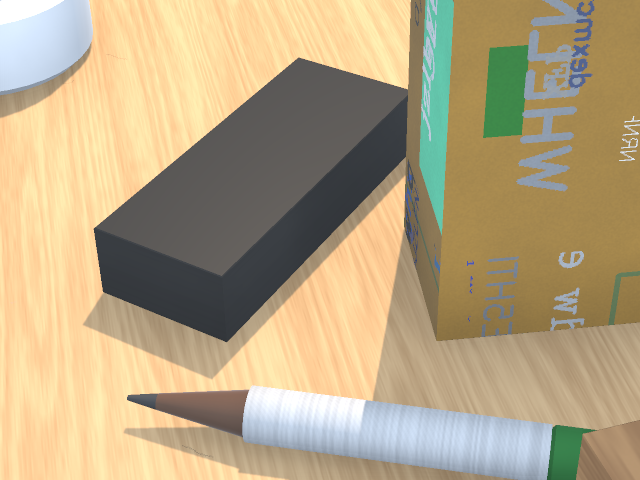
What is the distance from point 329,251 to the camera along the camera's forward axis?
426 millimetres

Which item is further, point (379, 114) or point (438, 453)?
point (379, 114)

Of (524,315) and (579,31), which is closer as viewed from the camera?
(579,31)

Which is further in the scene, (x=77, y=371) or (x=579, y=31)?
(x=77, y=371)

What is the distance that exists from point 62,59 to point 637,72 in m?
0.244

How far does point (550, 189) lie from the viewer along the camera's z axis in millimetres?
362

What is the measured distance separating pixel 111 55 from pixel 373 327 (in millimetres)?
189

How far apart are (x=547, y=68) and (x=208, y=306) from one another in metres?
0.120

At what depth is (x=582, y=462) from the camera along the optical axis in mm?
299

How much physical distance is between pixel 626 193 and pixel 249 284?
0.111 m

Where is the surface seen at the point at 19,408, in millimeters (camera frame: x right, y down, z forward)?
(-83, 47, 373)

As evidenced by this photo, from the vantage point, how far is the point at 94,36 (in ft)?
1.767

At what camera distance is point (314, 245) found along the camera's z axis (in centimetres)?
42.4

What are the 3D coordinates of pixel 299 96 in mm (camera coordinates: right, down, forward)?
(-7, -48, 453)

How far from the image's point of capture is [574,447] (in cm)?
33.8

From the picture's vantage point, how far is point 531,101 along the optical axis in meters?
0.344

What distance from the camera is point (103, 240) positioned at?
39.7cm
